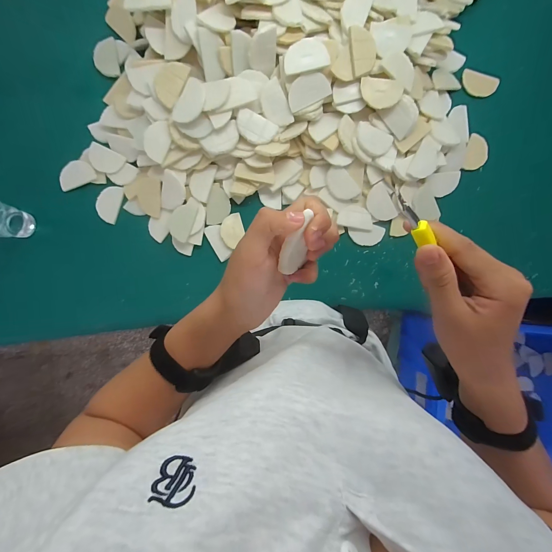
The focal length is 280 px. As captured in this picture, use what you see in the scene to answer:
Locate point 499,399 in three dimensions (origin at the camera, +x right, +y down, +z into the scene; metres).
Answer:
(0.170, 0.095, 0.211)

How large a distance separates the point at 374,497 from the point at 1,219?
2.104 feet

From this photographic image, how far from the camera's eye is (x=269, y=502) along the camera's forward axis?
13.4 centimetres

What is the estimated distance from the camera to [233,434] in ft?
0.518

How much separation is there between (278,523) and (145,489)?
0.065m

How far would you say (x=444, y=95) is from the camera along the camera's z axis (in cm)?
49.9

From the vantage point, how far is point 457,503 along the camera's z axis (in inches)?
6.10

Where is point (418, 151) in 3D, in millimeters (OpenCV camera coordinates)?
(241, -211, 468)

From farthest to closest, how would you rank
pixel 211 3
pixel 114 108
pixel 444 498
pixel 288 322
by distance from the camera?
pixel 114 108 > pixel 211 3 > pixel 288 322 > pixel 444 498

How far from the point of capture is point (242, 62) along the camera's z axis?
0.425 m

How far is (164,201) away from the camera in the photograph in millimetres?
492

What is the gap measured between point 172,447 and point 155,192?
1.445ft

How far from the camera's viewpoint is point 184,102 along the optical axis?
0.429 meters

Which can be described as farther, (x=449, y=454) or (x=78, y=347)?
(x=78, y=347)

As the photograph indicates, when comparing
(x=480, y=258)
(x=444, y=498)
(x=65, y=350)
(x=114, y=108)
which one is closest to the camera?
(x=444, y=498)

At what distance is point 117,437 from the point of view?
25.1 centimetres

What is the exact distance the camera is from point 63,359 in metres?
1.185

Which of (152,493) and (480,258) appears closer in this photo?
(152,493)

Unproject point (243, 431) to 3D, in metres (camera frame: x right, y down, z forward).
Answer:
(-0.019, 0.089, 0.159)

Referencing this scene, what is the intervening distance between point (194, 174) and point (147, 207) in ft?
0.341

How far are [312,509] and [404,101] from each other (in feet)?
1.767

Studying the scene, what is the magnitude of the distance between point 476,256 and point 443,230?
2.7cm

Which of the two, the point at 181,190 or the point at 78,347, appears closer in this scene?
the point at 181,190
